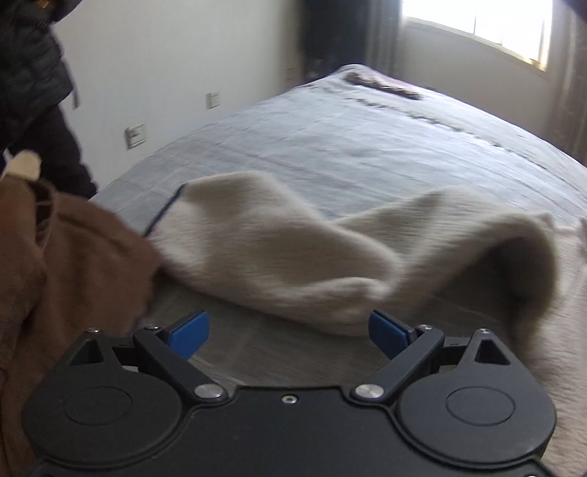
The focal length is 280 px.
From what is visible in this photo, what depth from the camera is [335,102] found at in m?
0.600

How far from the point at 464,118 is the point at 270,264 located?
2.886ft

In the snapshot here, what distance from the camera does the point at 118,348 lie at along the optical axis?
0.252ft

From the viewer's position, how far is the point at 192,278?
7.88 inches

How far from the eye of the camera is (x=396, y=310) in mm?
172

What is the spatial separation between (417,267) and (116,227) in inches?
8.90

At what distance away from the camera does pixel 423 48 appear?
1.561 m

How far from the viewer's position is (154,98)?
92.4 cm

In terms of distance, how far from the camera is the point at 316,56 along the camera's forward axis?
1714 millimetres

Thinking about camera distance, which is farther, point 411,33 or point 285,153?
point 411,33

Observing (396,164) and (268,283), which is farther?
(396,164)

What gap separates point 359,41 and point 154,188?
2.020 m

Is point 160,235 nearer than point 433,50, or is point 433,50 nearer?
point 160,235

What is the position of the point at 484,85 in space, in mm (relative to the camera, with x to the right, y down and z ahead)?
(1511, -1222, 1494)

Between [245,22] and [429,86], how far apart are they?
148.9 centimetres

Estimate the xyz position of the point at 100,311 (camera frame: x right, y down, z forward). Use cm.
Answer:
(-12.3, 4.6, 13.8)

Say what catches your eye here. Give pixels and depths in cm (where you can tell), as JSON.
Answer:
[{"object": "brown garment", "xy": [73, 264]}, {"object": "rumpled sleeve", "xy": [279, 250], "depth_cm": 20.3}]

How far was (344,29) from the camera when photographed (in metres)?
1.508
